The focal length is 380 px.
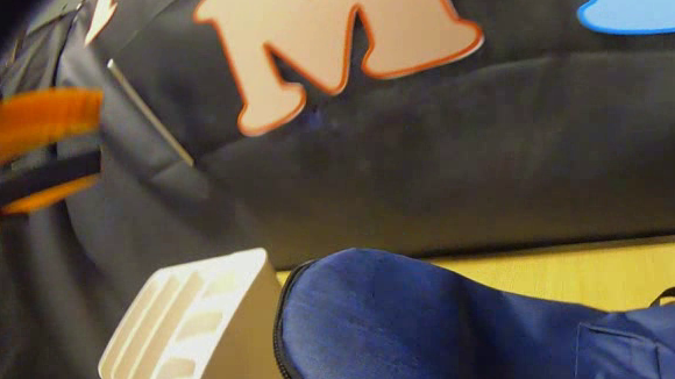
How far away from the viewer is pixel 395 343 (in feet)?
0.369

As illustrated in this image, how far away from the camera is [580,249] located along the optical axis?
1.303 feet

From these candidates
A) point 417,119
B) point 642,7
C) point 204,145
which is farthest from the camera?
point 204,145

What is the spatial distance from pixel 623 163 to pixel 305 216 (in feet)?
1.469

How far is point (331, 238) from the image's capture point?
58.1 centimetres

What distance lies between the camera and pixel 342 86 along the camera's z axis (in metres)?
0.445

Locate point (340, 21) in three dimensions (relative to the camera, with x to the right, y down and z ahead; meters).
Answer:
(-0.020, -0.227, 0.410)

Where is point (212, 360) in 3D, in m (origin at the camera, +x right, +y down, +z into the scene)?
(-0.125, 0.153, 0.288)

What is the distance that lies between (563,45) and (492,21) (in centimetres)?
7.9

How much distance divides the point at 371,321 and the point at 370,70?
0.366m

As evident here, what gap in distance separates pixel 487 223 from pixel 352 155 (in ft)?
0.669

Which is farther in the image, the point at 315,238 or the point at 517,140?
the point at 315,238

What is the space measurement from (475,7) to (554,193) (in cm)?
26.8

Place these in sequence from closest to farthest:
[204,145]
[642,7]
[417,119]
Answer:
1. [642,7]
2. [417,119]
3. [204,145]

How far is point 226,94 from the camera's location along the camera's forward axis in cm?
52.5

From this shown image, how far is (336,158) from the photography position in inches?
19.64

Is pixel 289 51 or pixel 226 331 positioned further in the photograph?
pixel 289 51

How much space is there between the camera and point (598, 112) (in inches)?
12.67

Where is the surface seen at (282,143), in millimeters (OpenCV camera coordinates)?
(-81, -74, 524)

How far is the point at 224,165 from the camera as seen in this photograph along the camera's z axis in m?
0.596

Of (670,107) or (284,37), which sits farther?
(284,37)

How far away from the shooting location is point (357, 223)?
1.780ft

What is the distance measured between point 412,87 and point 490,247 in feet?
0.862
